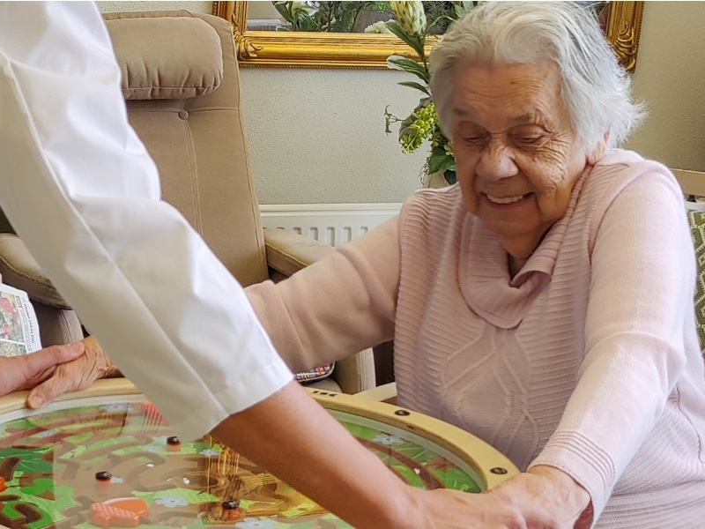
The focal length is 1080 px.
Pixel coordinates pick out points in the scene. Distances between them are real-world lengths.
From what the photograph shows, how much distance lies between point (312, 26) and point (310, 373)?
1.40 m

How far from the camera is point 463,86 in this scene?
1.56 metres

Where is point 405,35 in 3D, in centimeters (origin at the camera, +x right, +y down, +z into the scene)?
(14, -60, 282)

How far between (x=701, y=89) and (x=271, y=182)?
1.60 m

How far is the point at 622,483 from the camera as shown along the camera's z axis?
145cm

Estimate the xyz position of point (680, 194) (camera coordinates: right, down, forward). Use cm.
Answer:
(46, -10, 155)

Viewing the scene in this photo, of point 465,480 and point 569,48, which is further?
point 569,48

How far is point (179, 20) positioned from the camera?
112 inches

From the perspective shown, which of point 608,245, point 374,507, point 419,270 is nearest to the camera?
point 374,507

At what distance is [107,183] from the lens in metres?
0.76

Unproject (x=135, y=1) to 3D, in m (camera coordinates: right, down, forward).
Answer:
(-0.65, -0.78, 3.19)

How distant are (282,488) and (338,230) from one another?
7.71ft

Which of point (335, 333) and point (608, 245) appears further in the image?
point (335, 333)

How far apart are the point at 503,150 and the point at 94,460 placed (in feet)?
2.34

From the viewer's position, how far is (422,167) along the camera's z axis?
3.60 meters

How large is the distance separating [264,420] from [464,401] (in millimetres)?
804

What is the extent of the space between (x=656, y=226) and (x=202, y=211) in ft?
5.55

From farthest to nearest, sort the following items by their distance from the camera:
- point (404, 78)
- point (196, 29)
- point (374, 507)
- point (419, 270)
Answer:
point (404, 78), point (196, 29), point (419, 270), point (374, 507)

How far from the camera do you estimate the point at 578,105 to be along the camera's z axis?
5.03ft

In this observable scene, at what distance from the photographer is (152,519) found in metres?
1.12

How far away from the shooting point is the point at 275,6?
334 cm

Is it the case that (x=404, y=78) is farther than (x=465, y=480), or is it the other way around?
(x=404, y=78)

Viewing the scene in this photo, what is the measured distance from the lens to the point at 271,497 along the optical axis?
47.4 inches
